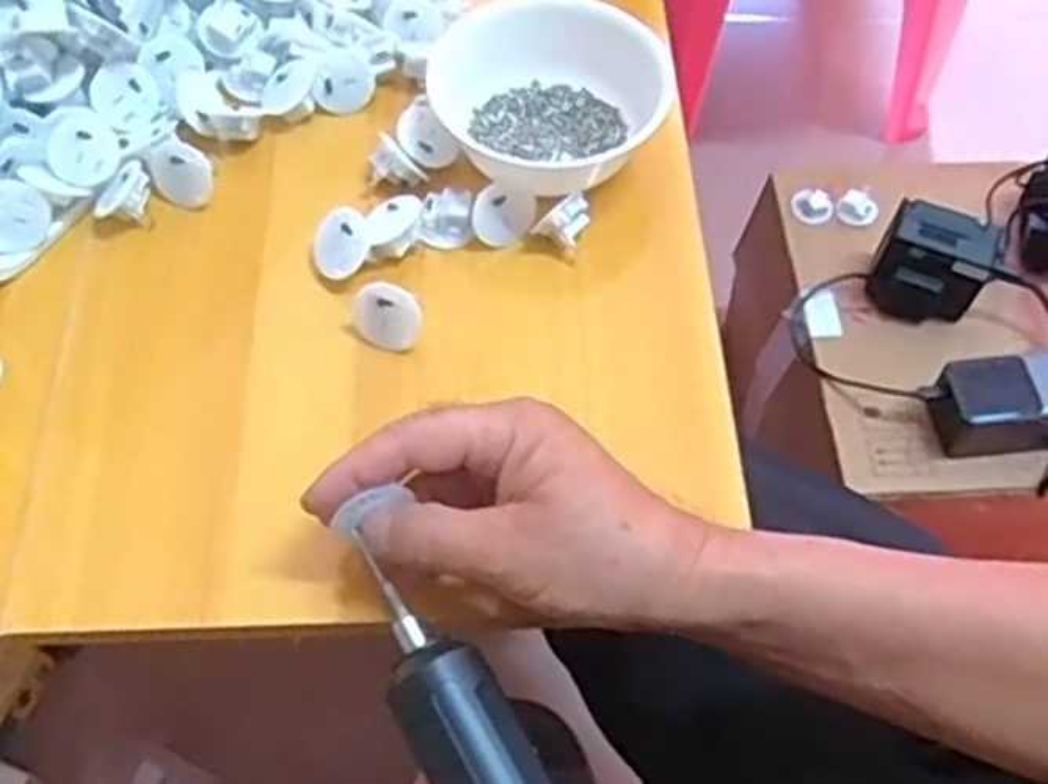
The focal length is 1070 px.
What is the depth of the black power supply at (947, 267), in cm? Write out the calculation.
Edges: (867, 274), (1011, 274)
Actual size ≈ 10.9 cm
Size in the image = 1011 - 867 = 144 px
Depth = focal length · actual size / size in the image = 1070 · 10.9 / 144 = 81.0 cm
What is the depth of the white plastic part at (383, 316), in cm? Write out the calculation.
Edges: (352, 316), (423, 316)
Actual size ≈ 3.2 cm
Size in the image = 423 - 352 = 71 px
Depth = focal length · actual size / size in the image = 1070 · 3.2 / 71 = 48.2 cm
